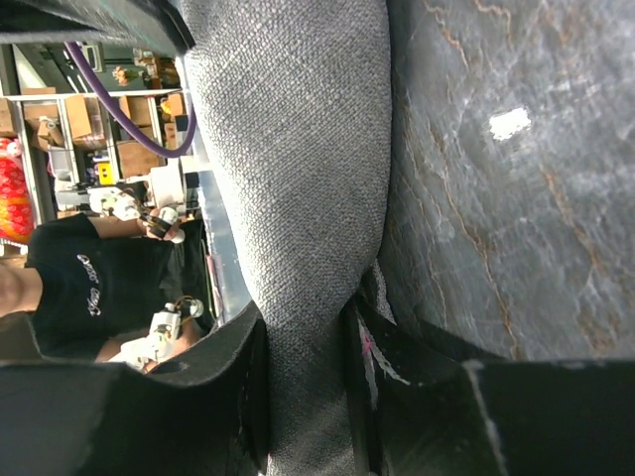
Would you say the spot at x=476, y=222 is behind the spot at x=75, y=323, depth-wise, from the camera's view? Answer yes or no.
No

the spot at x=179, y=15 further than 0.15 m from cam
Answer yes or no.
No

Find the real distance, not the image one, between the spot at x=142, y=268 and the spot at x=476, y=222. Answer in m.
1.025 m

